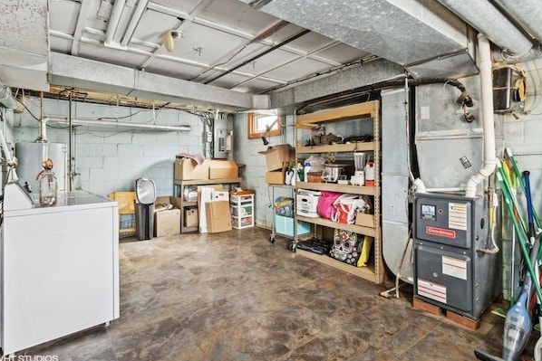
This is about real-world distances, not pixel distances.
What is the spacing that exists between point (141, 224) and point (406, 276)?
13.1ft

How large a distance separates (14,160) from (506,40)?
155 inches

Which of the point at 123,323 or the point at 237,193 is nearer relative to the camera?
the point at 123,323

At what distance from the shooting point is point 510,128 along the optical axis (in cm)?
259

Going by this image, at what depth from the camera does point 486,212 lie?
2386mm

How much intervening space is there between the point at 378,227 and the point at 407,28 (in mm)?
1974

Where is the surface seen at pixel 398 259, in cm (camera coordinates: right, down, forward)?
(131, 81, 292)

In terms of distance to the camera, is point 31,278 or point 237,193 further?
point 237,193

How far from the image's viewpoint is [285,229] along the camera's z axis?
4.60m

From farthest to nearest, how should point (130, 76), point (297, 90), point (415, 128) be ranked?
1. point (297, 90)
2. point (130, 76)
3. point (415, 128)

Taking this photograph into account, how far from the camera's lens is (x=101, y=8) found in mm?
2212

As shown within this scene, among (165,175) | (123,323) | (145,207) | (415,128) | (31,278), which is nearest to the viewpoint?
(31,278)

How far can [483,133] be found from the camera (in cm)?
229

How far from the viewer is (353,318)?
237cm

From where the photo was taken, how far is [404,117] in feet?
9.20

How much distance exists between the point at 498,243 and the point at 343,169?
1.75 metres

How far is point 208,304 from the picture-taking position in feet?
8.61

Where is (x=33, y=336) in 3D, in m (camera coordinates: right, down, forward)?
(-1.63, 1.07, 1.95)

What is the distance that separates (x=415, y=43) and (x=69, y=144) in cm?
511

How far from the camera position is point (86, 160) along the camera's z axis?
4.91 metres

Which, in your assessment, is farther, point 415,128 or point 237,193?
point 237,193

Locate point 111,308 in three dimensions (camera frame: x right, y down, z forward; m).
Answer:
(-1.27, 1.02, 2.26)

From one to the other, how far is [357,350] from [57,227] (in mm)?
2285
